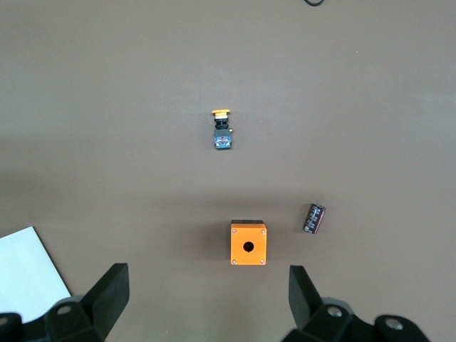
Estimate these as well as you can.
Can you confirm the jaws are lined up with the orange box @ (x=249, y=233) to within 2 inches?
No.
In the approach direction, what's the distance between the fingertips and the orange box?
Estimated 15.2 inches.
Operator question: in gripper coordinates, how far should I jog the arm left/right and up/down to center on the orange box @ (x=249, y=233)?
It's 2.2 inches right and 4.3 inches down.
